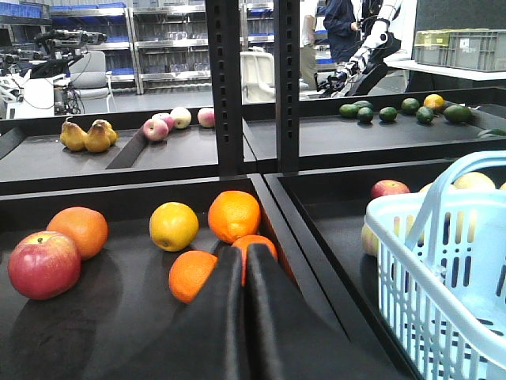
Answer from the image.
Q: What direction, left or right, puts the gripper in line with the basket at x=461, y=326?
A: Right.
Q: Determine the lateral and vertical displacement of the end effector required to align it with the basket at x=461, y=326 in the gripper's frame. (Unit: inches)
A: Right 6.4 in, down 5.5 in.
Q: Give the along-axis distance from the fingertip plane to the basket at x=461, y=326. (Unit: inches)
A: 4.9 in.
